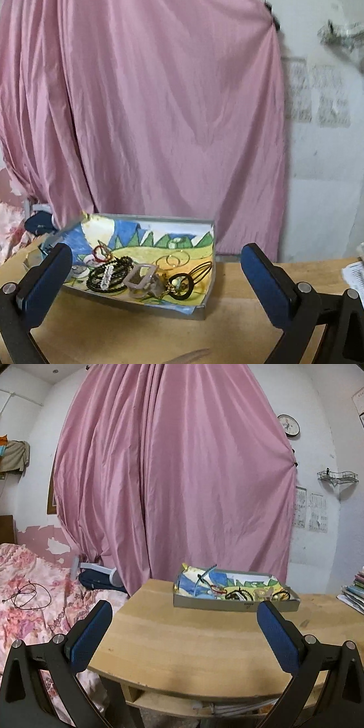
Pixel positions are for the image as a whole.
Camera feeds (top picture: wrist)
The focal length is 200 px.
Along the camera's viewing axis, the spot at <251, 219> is 866 mm out.
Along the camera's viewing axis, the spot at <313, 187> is 808 mm out.
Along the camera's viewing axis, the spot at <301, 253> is 900 mm out.
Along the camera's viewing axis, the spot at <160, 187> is 927 mm out.
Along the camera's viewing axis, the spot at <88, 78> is 776 mm out.
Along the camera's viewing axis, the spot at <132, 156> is 931 mm out.
